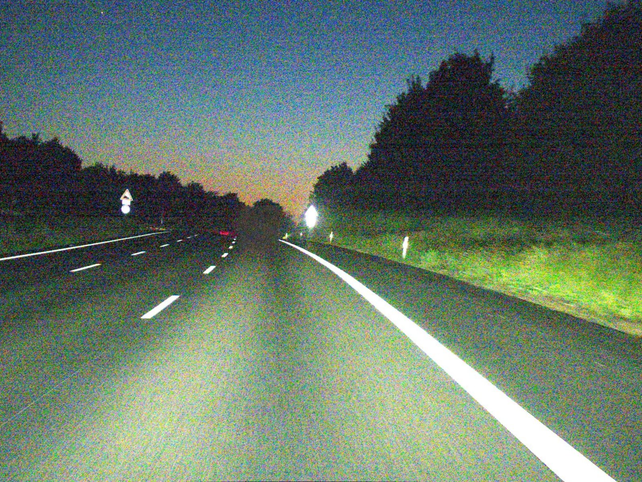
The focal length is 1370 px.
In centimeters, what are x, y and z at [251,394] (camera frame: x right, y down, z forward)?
(-61, 133, 1203)

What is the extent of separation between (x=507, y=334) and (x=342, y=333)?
2238 mm

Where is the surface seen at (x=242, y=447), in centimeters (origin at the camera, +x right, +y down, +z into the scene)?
(-52, 137, 923)

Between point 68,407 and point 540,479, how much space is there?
14.4ft

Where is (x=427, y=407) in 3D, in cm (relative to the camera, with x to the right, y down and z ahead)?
(87, 136, 1127)

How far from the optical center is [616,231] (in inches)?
1328

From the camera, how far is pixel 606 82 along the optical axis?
4647 cm

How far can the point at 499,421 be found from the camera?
417 inches

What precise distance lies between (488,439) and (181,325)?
10515 millimetres

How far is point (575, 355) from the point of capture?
51.8 feet

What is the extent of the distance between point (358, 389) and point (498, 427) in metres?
2.47

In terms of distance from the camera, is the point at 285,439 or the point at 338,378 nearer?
the point at 285,439

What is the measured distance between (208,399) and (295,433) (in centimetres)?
198

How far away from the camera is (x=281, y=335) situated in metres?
18.0

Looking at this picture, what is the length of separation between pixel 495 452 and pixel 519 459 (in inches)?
13.9

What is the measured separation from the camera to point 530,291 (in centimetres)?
2933

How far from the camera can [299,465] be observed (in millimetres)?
8622

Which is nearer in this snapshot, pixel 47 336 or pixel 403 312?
pixel 47 336

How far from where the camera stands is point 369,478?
8.18 meters

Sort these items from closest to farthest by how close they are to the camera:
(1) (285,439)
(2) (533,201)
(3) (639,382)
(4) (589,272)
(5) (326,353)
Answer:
(1) (285,439) → (3) (639,382) → (5) (326,353) → (4) (589,272) → (2) (533,201)

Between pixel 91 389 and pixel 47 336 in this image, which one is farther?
pixel 47 336

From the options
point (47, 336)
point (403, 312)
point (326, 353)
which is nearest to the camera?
point (326, 353)

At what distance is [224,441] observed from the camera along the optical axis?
9.51 meters
